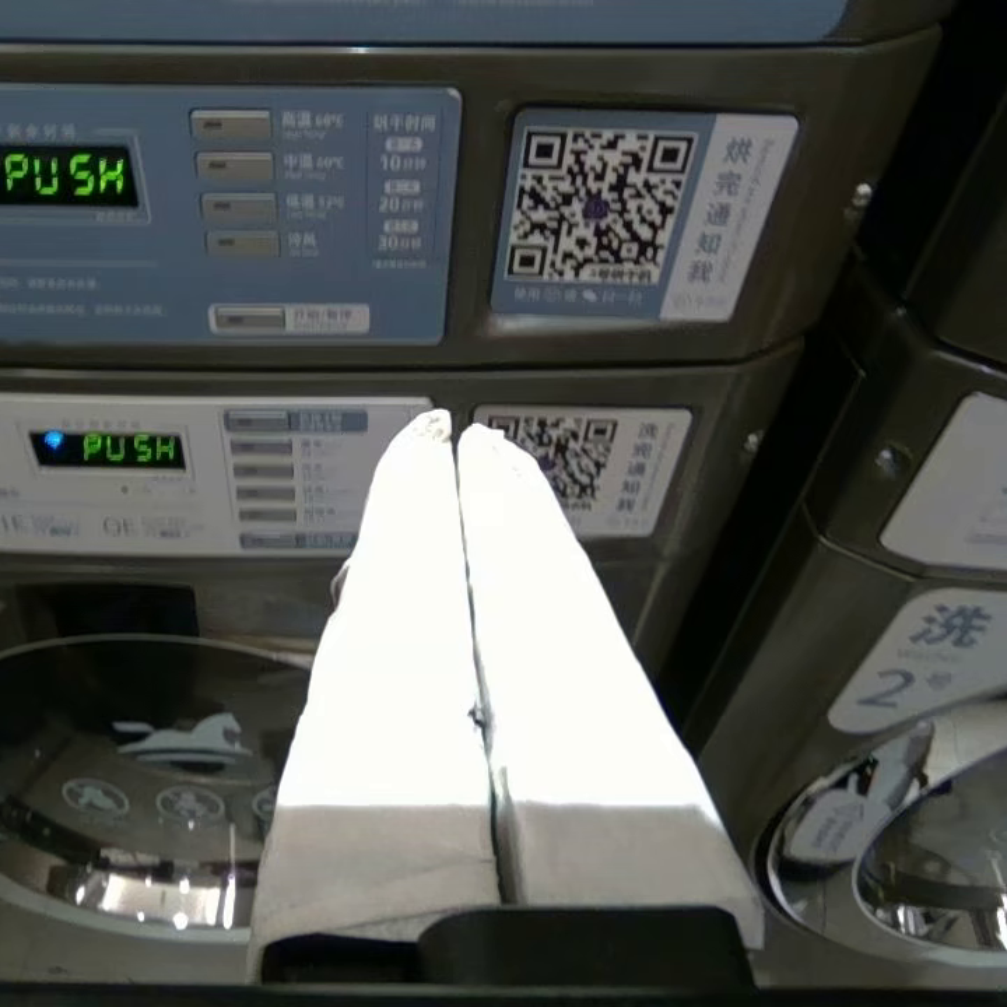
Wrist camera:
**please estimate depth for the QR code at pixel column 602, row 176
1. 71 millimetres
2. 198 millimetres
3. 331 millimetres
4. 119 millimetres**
3

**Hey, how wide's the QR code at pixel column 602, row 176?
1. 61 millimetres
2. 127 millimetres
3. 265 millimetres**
1

